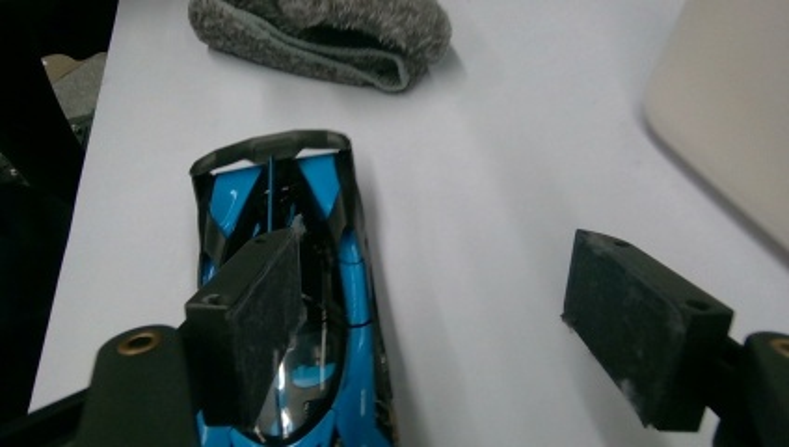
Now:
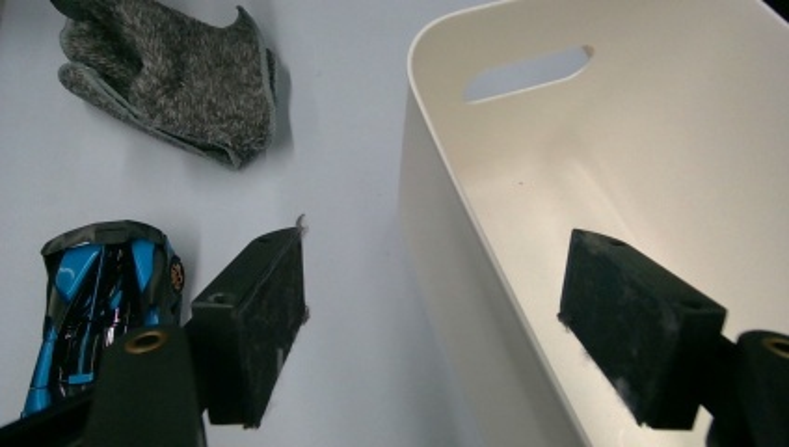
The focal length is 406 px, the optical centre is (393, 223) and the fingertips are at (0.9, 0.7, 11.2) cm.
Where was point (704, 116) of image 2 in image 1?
out of view
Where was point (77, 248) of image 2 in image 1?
[231, 172]
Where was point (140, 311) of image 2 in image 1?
[332, 238]
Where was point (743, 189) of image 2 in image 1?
out of view
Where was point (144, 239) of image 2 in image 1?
[318, 153]
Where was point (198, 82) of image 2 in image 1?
out of view
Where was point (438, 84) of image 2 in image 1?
out of view
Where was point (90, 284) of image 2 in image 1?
[254, 211]
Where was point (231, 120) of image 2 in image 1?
[405, 12]
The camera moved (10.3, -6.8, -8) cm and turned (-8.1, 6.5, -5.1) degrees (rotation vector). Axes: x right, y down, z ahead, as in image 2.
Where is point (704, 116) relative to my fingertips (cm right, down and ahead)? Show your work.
Same point in image 1: out of view, so can't triangulate
Estimated depth ≈ 23.5 cm
Right of the camera ≈ 18.2 cm
Down from the camera ≈ -6.3 cm
Offset = (right, down, depth) − fingertips = (18.2, -6.3, 23.5) − (0.9, 0.7, 11.2) = (17.3, -7.0, 12.3) cm
Between the fingers? no
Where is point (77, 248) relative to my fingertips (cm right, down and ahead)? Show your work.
Same point in image 1: (231, 172)
Lens distortion: small
With the camera's turn undone = (231, 172) rotated by (8.1, -6.5, 5.1) degrees = (177, 90)
Parallax in y = 90 − 248 = -158 px
Pixels from centre = 90 − 223 = -133 px
Depth = (focal length × move down − pixels from centre × move ahead) / parallax = (406 × (-6.8) − (-133) × (-8)) / (-158) = (-2760.8 − 1064) / (-158) = -3824.8 / (-158) = 24.2 cm
Right of the camera ≈ -19.1 cm
Down from the camera ≈ 1.5 cm
Offset = (right, down, depth) − fingertips = (-19.1, 1.5, 24.2) − (0.9, 0.7, 11.2) = (-20.0, 0.8, 13.0) cm
Between the fingers? no
